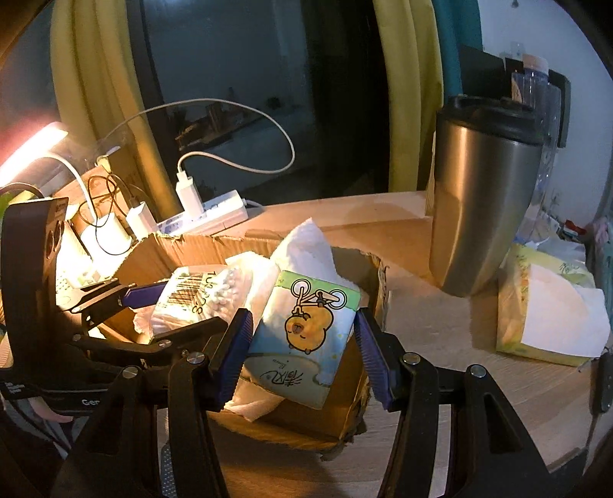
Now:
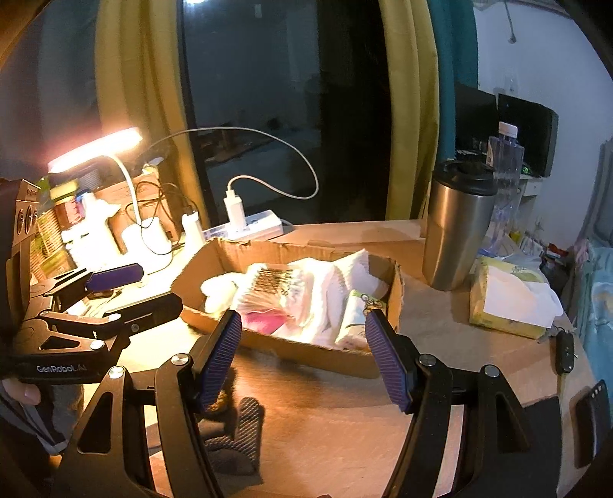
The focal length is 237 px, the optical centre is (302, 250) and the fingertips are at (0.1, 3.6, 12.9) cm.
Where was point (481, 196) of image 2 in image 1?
[518, 143]
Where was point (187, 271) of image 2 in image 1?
[120, 276]
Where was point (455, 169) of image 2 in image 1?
[473, 104]
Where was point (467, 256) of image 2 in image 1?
[499, 245]
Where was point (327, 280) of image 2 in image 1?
[267, 286]
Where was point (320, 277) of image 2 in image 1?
[258, 282]
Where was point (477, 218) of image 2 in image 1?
[513, 183]
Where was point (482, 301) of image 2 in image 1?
[520, 323]
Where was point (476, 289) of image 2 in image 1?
[509, 297]
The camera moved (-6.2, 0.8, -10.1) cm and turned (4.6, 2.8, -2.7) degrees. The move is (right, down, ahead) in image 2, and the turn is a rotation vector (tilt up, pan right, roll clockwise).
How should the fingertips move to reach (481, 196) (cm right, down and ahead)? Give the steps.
Same point in image 1: (518, 143)
Lens distortion: too large to triangulate
Estimated depth ≈ 19.3 cm
Right of the camera ≈ 18.9 cm
Down from the camera ≈ -5.8 cm
Offset = (right, down, depth) - fingertips = (18.9, -5.8, 19.3) - (0.1, 3.6, 12.9) = (18.8, -9.4, 6.4) cm
If I closed now, would that point be between the fingertips? no
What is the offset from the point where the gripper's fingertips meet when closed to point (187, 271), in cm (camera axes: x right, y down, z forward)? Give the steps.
Same point in image 1: (120, 276)
Lens distortion: too large to triangulate
Estimated depth ≈ 29.3 cm
Right of the camera ≈ -15.6 cm
Down from the camera ≈ 2.7 cm
Offset = (right, down, depth) - fingertips = (-15.6, 2.7, 29.3) - (0.1, 3.6, 12.9) = (-15.7, -0.9, 16.4) cm
If I closed now, would that point be between the fingertips? no
